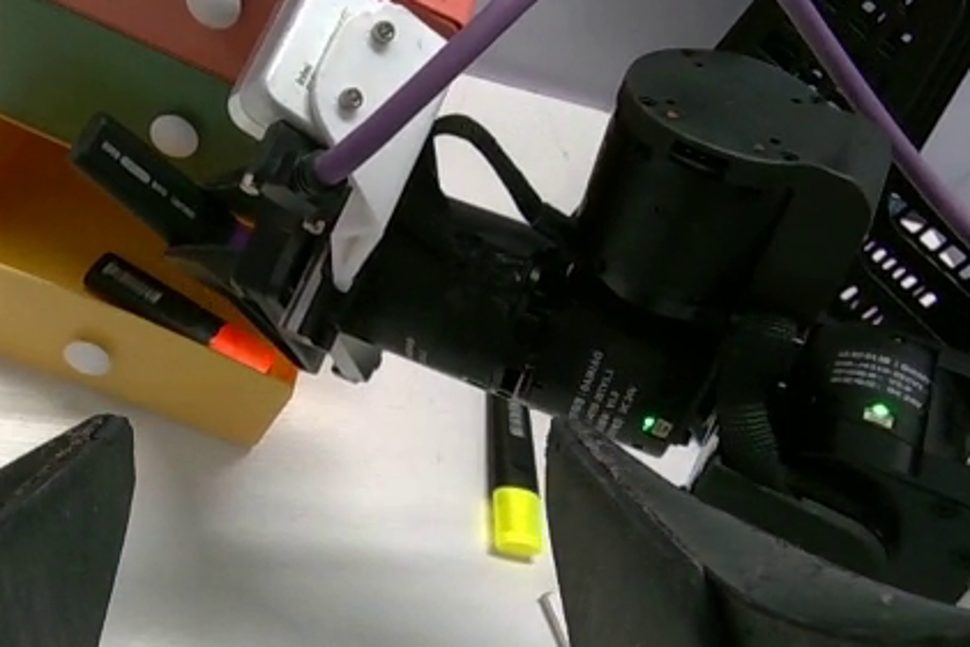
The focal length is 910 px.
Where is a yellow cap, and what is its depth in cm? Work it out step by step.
Position in the image: (514, 505)
Opposite edges: (517, 489), (517, 558)
Apparent size = 558 - 489 = 69 px
True size ≈ 3.6 cm
Depth = focal length · true size / apparent size = 910 · 3.6 / 69 = 47.5 cm
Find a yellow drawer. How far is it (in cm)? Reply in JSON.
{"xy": [8, 229], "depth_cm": 47.3}
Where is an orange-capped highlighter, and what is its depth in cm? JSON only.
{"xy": [116, 279], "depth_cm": 46.7}
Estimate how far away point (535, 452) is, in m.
0.518
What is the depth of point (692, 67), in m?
0.240
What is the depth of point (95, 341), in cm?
41.2
